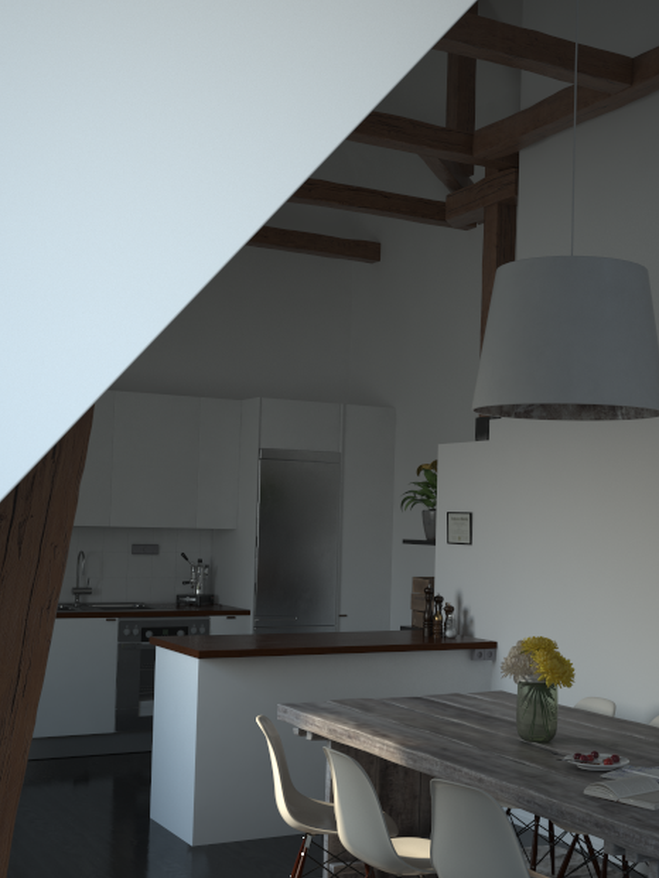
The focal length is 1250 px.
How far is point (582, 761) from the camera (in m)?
3.949
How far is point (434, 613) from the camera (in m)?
6.912
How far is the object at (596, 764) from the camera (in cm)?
399.1
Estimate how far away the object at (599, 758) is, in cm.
400.6
